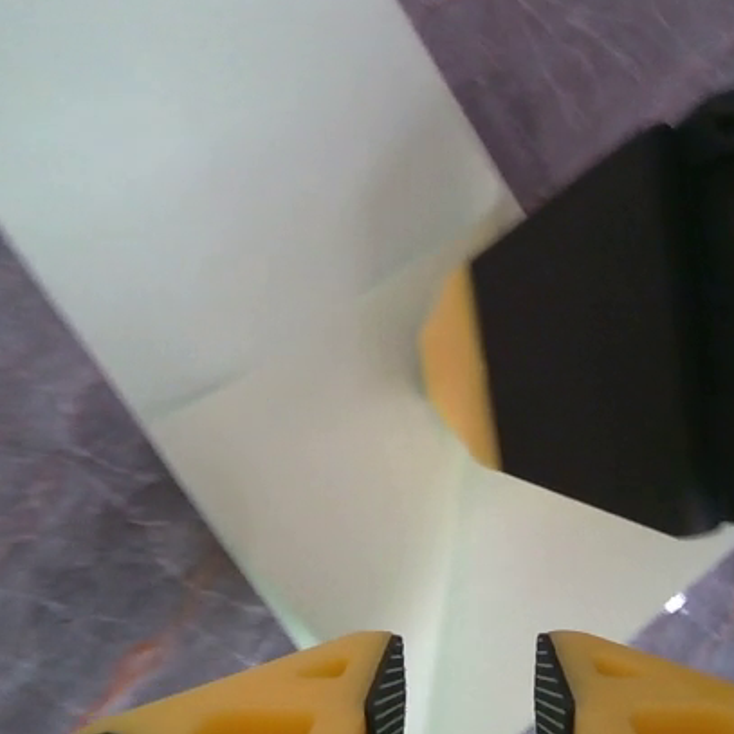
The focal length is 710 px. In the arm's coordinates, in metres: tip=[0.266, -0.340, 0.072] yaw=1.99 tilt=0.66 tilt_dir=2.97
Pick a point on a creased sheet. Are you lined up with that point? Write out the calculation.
Creased sheet: pixel (253, 199)
Going straight down, the gripper lands at: (358, 587)
Error right in the image: about -0.023 m
Error up in the image: about 0.081 m
Image right, in the arm's axes = (cos(yaw), sin(yaw)) = (cos(1.99), sin(1.99)) = (-0.407, 0.913)
Image up, in the arm's axes = (-sin(yaw), cos(yaw)) = (-0.913, -0.407)
Move = error right * image right + error up * image up = -0.023 * (-0.407, 0.913) + 0.081 * (-0.913, -0.407) = (-0.065, -0.054) m
Goal = tip + move = (0.266, -0.340) + (-0.065, -0.054) = (0.201, -0.394) m
Length of the move = sqrt((-0.065)^2 + (-0.054)^2) = 0.085 m
Lined up (within 0.02 m)? 0.085 >= 0.02, so no
